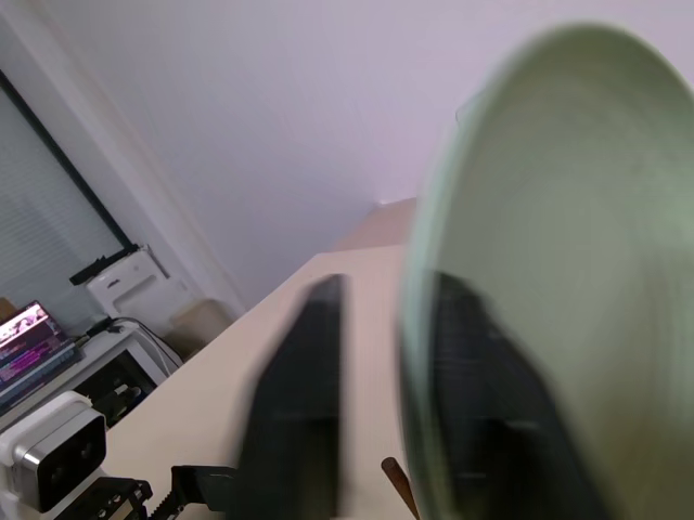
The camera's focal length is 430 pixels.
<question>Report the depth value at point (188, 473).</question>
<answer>28 centimeters</answer>
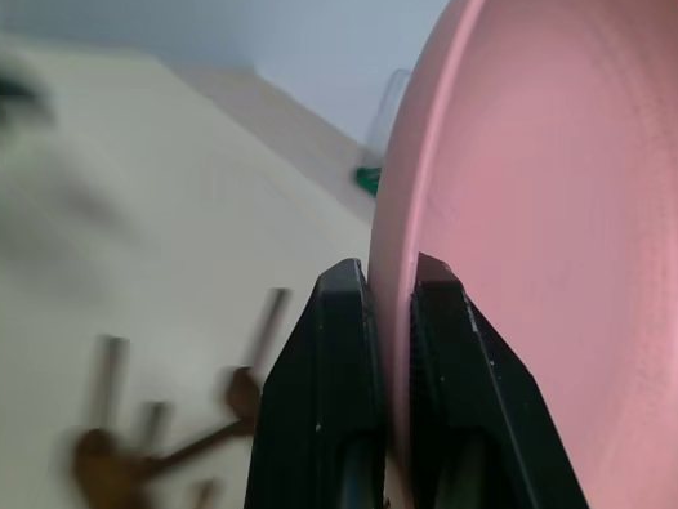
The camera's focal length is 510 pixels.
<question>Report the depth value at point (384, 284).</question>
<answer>8 centimeters</answer>
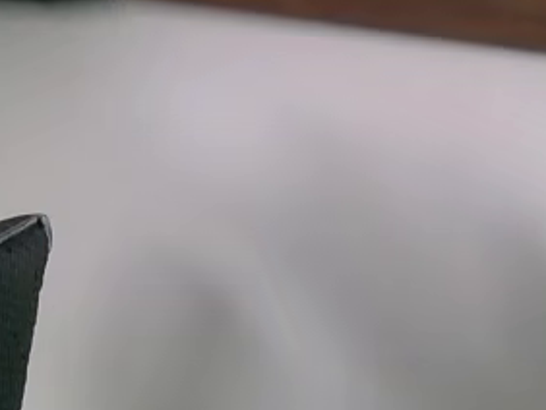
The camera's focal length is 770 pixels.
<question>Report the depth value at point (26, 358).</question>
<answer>9 centimeters</answer>
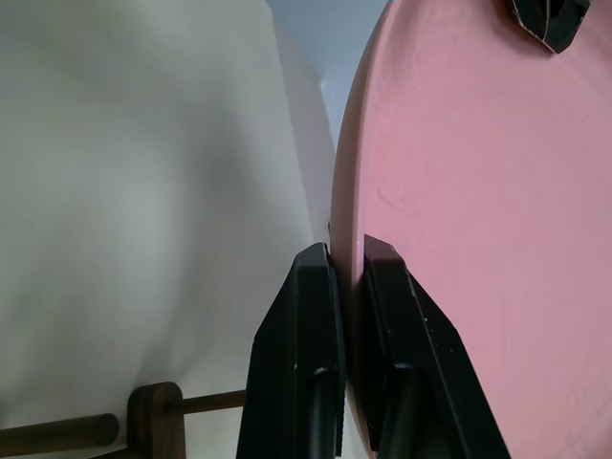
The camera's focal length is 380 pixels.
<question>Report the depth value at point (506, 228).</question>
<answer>13 centimeters</answer>
